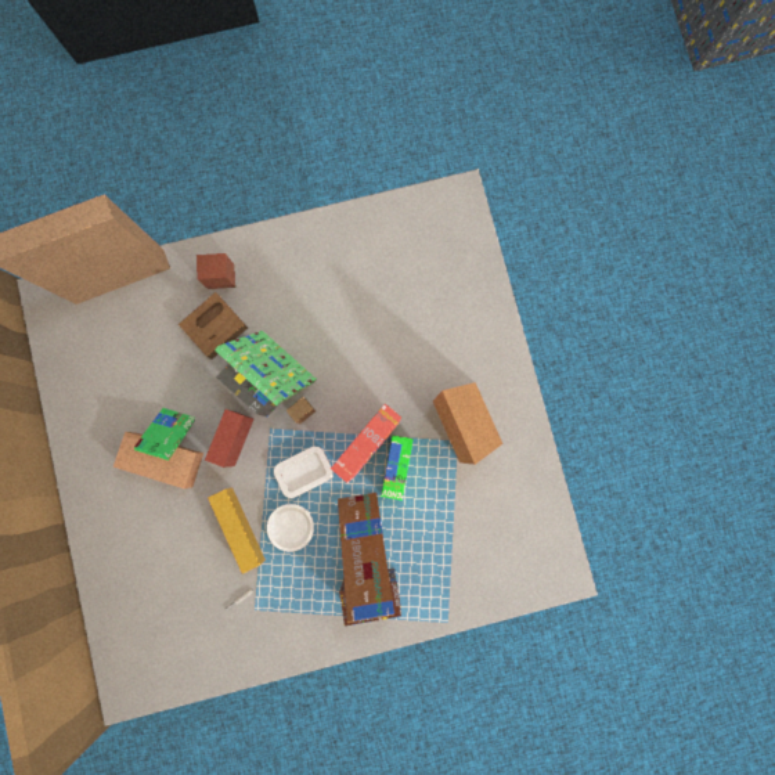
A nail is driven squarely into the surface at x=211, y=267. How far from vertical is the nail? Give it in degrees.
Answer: 0
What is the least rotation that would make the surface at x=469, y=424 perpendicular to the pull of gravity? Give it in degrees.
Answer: 65
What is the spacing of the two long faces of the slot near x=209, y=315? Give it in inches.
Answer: 0.7
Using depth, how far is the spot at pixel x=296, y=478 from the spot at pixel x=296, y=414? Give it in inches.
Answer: 4.0
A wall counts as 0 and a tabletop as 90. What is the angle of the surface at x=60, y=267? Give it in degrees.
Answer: 0
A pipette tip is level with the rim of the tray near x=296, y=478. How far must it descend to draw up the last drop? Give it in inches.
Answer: 0.4
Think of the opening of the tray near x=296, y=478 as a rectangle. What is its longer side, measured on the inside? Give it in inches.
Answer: 2.5
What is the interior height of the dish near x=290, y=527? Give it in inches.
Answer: 0.5
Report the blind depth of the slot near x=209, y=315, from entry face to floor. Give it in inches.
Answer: 0.6
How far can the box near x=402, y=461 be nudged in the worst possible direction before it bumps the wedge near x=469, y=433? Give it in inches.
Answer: 2.0
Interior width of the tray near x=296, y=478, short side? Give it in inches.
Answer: 1.5
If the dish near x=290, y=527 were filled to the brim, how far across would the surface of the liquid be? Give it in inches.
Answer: 2.4
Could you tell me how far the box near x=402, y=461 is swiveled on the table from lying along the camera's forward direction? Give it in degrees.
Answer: 6
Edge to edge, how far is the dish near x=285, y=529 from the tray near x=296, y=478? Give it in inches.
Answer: 0.4
